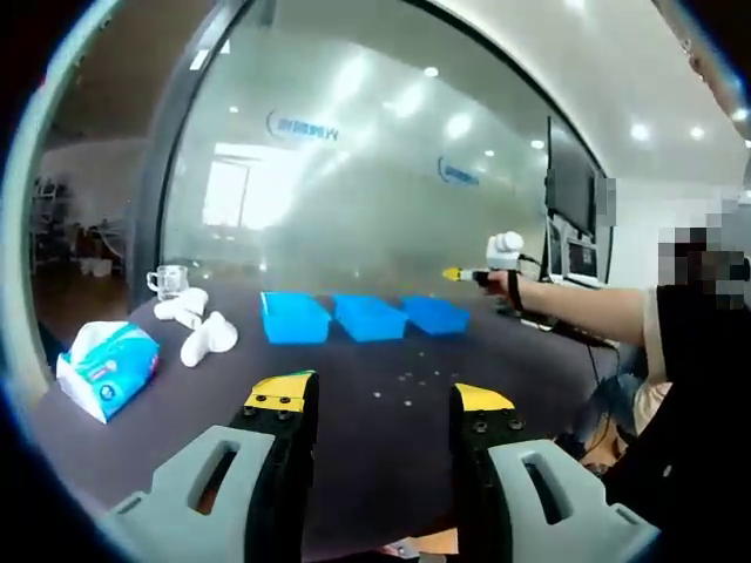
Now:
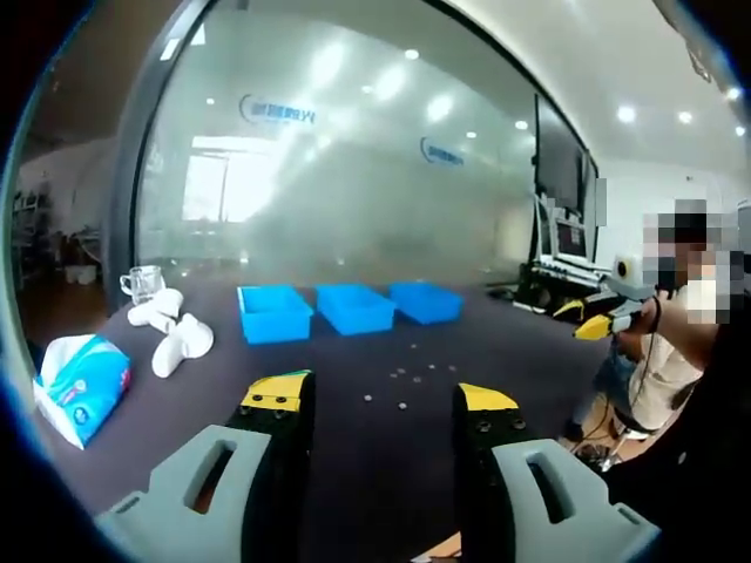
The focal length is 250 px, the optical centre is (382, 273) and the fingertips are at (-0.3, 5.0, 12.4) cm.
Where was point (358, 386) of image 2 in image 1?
[368, 387]
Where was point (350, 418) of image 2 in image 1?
[356, 418]
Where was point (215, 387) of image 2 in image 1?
[237, 380]
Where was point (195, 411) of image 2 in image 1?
[217, 400]
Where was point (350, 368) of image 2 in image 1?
[362, 372]
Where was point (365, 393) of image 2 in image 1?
[374, 392]
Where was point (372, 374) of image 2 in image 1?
[381, 377]
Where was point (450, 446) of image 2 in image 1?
[447, 448]
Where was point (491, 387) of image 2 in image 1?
[487, 388]
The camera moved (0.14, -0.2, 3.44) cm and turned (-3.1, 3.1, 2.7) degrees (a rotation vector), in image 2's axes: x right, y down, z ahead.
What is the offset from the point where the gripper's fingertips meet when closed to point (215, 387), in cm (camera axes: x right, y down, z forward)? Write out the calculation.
Match in image 1: (237, 380)
Lens distortion: too large to triangulate
Depth by eye ≈ 22.6 cm
Right of the camera ≈ -20.0 cm
Down from the camera ≈ 13.7 cm
Offset = (right, down, depth) - fingertips = (-20.0, 13.7, 22.6) - (-0.3, 5.0, 12.4) = (-19.7, 8.7, 10.2) cm
Between the fingers? no
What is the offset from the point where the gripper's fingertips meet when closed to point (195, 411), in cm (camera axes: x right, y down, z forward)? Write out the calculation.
Match in image 1: (217, 400)
Lens distortion: too large to triangulate
Depth by eye ≈ 17.6 cm
Right of the camera ≈ -19.7 cm
Down from the camera ≈ 14.5 cm
Offset = (right, down, depth) - fingertips = (-19.7, 14.5, 17.6) - (-0.3, 5.0, 12.4) = (-19.4, 9.5, 5.2) cm
Between the fingers? no
